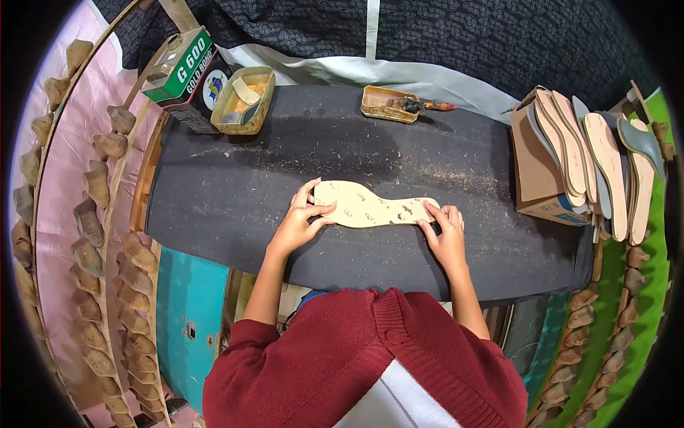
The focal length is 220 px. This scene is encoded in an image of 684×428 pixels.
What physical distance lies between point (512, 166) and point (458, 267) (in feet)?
1.104

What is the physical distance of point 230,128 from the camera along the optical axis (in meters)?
0.400

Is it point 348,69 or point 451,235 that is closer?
point 451,235

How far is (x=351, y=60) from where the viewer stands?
560mm

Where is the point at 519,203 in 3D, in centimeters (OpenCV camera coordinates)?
(40.8, -1.9, 40.2)

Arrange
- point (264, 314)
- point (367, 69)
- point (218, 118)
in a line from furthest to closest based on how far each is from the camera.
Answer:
point (367, 69) → point (218, 118) → point (264, 314)

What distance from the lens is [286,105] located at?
1.540 ft

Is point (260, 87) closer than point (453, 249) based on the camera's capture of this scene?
No

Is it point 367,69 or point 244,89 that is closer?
point 244,89

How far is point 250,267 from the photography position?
0.409 metres

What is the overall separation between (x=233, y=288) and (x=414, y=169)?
101.5 cm

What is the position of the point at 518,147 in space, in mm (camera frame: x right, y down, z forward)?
(393, -146, 375)

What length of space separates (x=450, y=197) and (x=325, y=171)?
0.268m

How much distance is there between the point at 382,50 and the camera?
1.670ft

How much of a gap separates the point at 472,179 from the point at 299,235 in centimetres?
41.4

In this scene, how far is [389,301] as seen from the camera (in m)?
0.279

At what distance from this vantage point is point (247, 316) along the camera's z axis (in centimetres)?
34.6

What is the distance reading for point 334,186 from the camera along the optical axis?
414 millimetres

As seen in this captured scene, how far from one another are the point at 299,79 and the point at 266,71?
411mm

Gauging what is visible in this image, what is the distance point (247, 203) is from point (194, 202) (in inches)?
6.24

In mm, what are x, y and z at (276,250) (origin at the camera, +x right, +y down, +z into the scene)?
(-119, 66, 354)

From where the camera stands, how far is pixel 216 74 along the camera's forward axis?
1.197ft

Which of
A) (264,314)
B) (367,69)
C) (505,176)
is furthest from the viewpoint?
(367,69)
